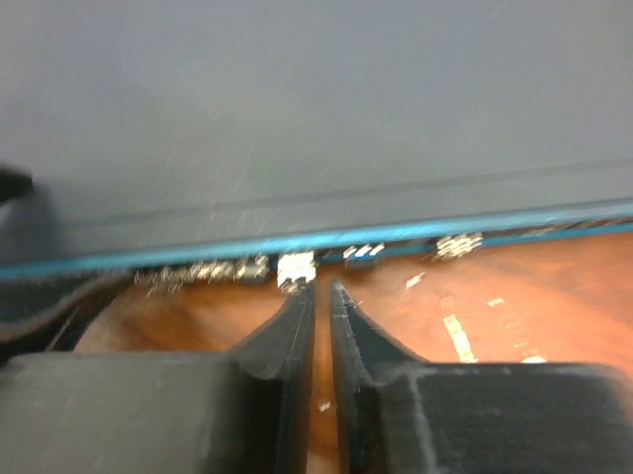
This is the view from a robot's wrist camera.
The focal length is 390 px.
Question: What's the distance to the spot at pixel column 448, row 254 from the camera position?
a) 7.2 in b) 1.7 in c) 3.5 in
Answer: a

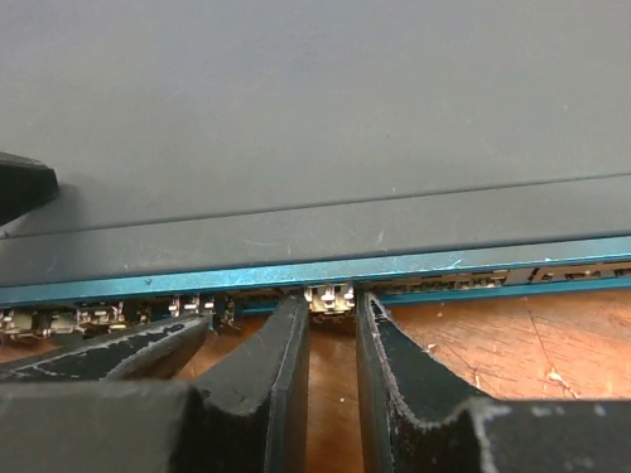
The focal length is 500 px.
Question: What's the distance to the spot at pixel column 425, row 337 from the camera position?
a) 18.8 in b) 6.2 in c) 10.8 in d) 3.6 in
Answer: b

